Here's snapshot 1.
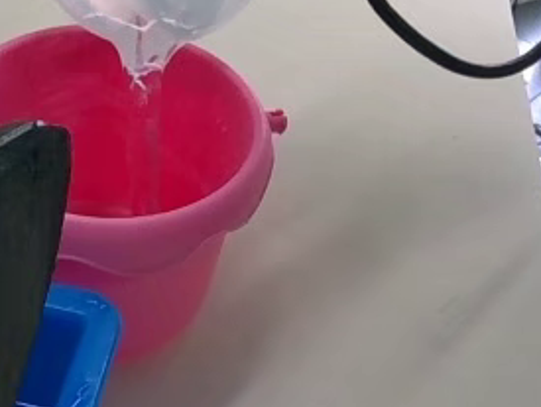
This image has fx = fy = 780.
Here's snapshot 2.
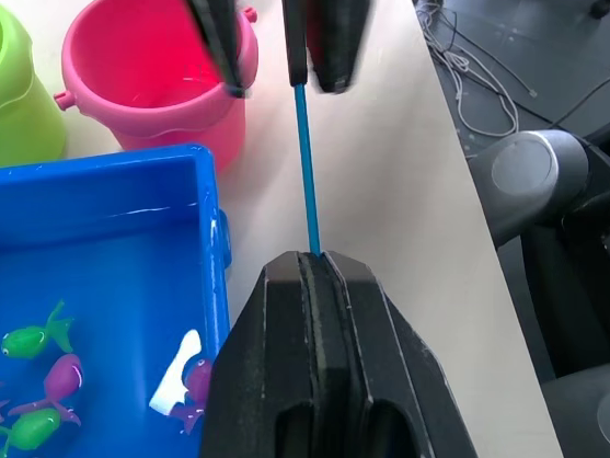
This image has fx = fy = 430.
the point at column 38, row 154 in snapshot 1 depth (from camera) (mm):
90
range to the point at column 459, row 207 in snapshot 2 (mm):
330
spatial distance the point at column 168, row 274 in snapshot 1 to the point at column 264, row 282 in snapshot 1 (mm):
80
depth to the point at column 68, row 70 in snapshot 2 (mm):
251
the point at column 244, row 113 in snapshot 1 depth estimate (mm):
307
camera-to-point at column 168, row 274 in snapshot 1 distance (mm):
278
